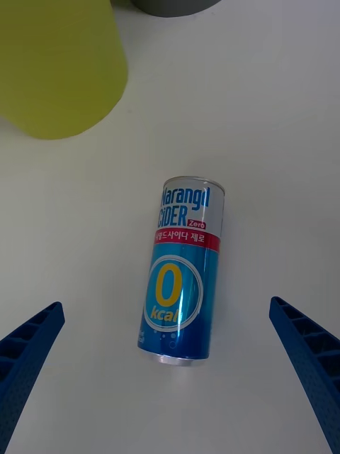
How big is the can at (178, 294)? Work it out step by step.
Physical span ≈ 13.3 cm
Edges: (171, 364), (190, 176)
Span in pixels = √((190 - 171)² + (364 - 176)²) = 189 px
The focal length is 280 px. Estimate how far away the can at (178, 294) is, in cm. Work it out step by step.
Distance = focal length · physical span / span in pixels = 280 · 13.3 / 189 = 19.7 cm
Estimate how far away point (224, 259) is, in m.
0.239
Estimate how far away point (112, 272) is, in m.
0.257
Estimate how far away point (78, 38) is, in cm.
23.3
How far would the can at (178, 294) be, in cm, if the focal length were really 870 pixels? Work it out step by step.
Distance = focal length · physical span / span in pixels = 870 · 13.3 / 189 = 61.2 cm
